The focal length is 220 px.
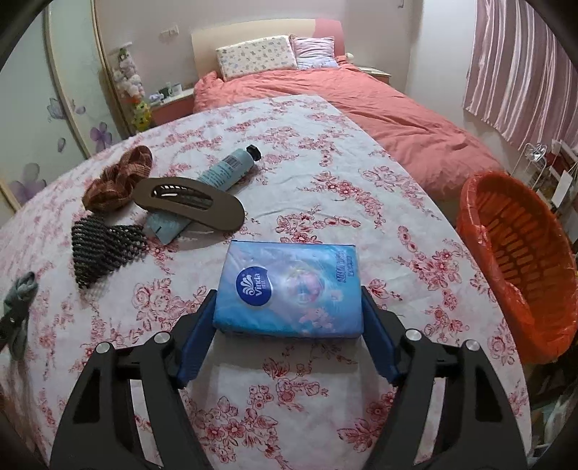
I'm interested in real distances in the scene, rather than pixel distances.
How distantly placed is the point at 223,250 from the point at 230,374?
8.1cm

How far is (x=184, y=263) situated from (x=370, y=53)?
2.866 m

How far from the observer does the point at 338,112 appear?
0.290m

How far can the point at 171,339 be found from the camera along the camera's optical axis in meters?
0.070

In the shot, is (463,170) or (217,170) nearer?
(217,170)

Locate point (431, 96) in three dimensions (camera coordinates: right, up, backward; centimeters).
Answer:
(175.2, 169.7, -192.8)

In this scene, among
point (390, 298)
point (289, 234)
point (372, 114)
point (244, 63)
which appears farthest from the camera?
point (244, 63)

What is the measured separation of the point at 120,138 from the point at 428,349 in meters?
2.395

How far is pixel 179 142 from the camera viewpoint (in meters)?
0.255

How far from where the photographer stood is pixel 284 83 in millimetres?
1278

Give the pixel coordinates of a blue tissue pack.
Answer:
(289, 289)

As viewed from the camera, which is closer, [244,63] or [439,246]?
[439,246]

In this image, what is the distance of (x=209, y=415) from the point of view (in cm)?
8.2

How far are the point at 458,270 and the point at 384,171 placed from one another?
4.51 inches

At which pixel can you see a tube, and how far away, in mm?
[217, 176], 170 mm

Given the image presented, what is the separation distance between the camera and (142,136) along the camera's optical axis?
11.74 inches

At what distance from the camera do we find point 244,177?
0.639 feet

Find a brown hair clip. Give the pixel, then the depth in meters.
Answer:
[188,202], 0.153 meters

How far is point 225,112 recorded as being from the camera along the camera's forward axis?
1.022 ft

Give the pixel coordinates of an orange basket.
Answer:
(520, 253)

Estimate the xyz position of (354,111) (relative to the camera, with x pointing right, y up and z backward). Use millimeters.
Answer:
(315, 593, -928)
